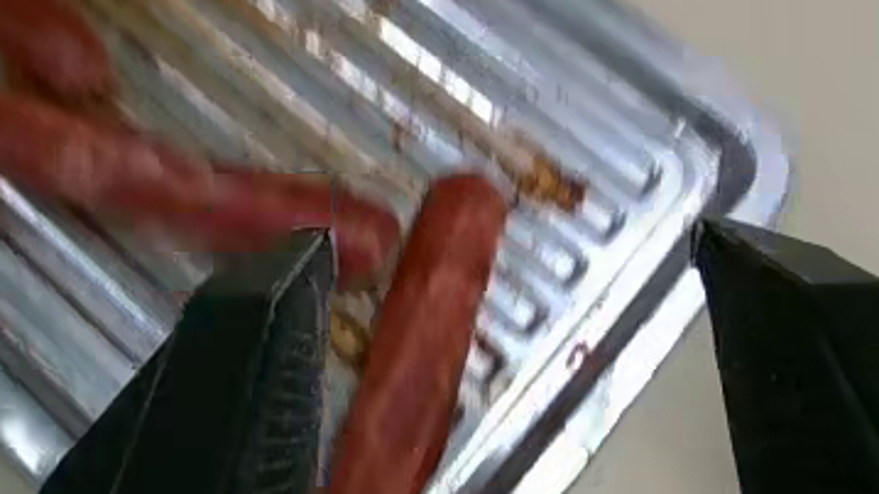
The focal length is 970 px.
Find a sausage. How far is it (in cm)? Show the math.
Location: (402, 407)
Opposite edges: (339, 432), (437, 464)
Size in the image = √((437 − 339)² + (464 − 432)²) = 103 px
True size ≈ 1.8 cm
Depth = focal length × true size ÷ size in the image = 970 × 1.8 ÷ 103 = 17.0 cm
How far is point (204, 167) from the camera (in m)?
0.18
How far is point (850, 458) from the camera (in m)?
0.07
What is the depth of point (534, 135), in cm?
20.2
